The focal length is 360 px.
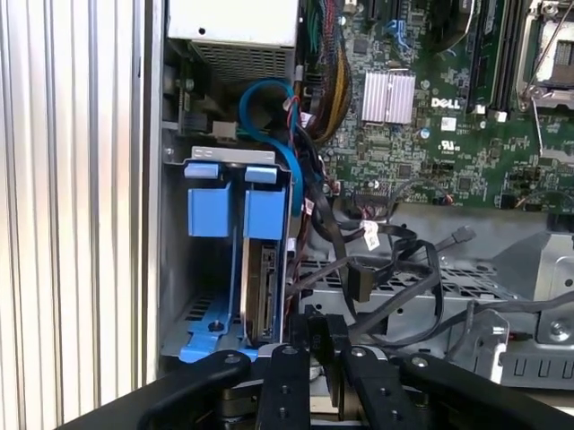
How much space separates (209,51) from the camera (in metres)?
0.186

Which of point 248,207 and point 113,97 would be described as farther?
point 113,97

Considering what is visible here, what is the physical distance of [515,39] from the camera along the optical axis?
0.971ft

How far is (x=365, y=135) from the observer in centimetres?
31.8

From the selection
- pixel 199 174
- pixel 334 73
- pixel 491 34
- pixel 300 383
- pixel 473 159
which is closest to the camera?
pixel 300 383

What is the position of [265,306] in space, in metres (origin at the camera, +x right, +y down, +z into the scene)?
(-0.013, 0.051, 0.206)

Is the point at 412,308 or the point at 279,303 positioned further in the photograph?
the point at 412,308

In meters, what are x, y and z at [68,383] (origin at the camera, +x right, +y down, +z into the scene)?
(-0.235, 0.177, 0.376)

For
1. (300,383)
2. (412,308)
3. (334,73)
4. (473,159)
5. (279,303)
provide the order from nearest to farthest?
(300,383)
(279,303)
(334,73)
(412,308)
(473,159)

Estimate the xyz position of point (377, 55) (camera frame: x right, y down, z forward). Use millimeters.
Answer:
(78, -144, 308)

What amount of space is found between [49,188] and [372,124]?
0.317m

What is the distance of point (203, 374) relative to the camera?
9.9 centimetres

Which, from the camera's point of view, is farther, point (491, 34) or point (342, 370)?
point (491, 34)

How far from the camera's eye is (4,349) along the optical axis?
1.211ft

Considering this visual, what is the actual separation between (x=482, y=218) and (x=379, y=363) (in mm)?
292

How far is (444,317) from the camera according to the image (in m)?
0.257

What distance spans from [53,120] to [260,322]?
29.1 centimetres

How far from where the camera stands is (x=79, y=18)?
322 millimetres

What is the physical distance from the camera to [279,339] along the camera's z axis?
8.08 inches

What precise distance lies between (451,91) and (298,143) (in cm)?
16.5

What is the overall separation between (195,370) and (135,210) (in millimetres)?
285

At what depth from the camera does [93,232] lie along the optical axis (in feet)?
1.163

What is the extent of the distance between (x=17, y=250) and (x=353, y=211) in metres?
0.339
